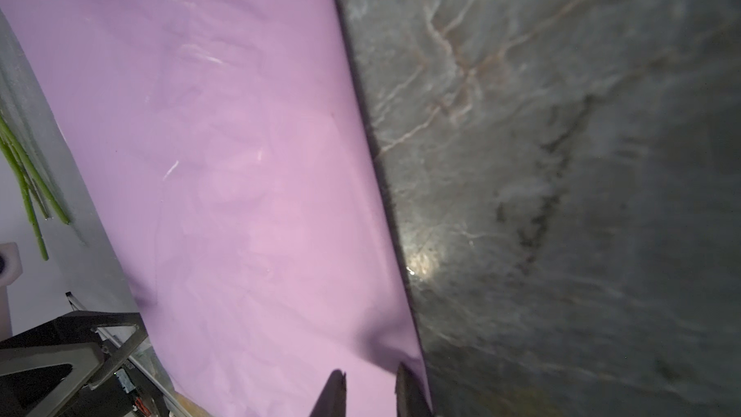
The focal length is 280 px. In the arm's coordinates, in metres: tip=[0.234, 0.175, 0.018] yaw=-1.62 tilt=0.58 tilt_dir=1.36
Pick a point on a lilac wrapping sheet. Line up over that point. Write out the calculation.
Lilac wrapping sheet: at (198, 87)
Going straight down, the gripper lands at: (379, 368)
Error right in the image ≈ -0.066 m
Error up in the image ≈ 0.089 m
Image right, in the arm's axes = (cos(yaw), sin(yaw)) = (cos(-1.62), sin(-1.62)) = (-0.049, -0.999)
Image up, in the arm's axes = (-sin(yaw), cos(yaw)) = (0.999, -0.049)
Move = error right · image right + error up · image up = -0.066 · (-0.049, -0.999) + 0.089 · (0.999, -0.049) = (0.092, 0.062) m
New position = tip + move = (0.234, 0.175) + (0.092, 0.062) = (0.326, 0.237) m
Distance to move = √(0.092² + 0.062²) = 0.111 m
Lined up before moving (within 0.02 m)? 0.111 ≥ 0.02, so no
